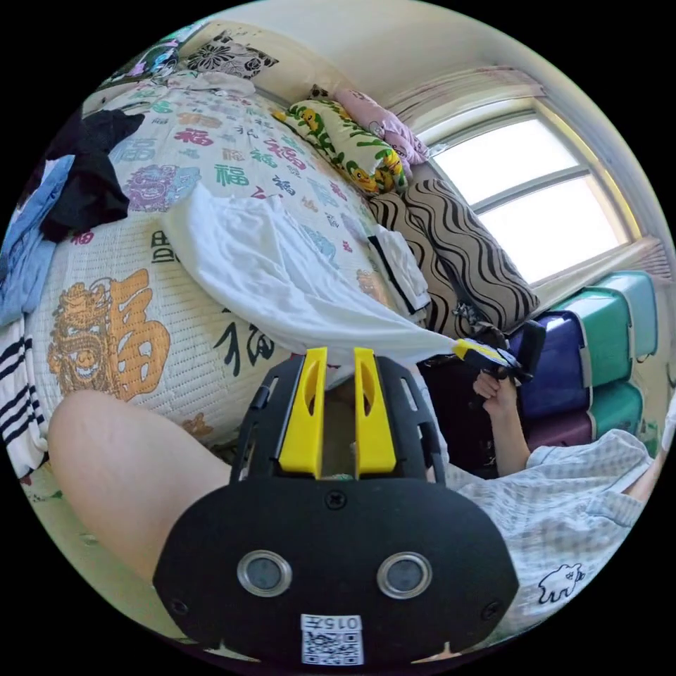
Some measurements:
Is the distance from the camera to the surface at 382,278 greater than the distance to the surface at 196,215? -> Yes
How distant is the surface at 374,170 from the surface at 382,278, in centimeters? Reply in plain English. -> A string stretched from the surface at 382,278 to the surface at 374,170 would measure 70.1 cm.
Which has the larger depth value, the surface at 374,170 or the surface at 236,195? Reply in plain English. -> Of the surface at 374,170 and the surface at 236,195, the more remote from the camera is the surface at 374,170.
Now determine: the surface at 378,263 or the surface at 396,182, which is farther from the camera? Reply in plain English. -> Measured from the camera, the farther of the surface at 378,263 and the surface at 396,182 is the surface at 396,182.
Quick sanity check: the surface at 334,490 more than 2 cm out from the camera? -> Yes
